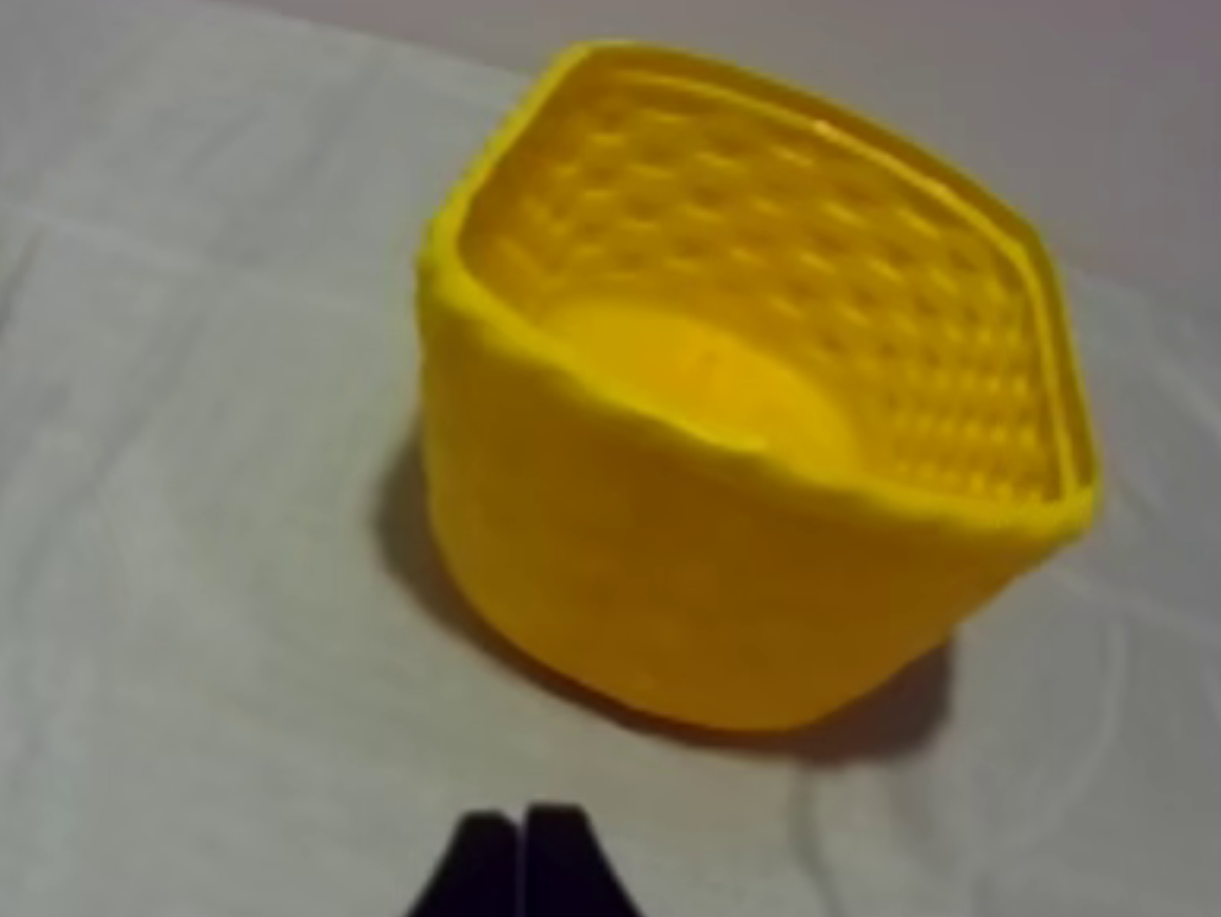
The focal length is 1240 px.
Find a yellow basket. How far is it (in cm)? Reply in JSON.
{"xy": [760, 450], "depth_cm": 25.2}
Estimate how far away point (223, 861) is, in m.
0.272
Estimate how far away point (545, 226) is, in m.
0.398
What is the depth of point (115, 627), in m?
0.306
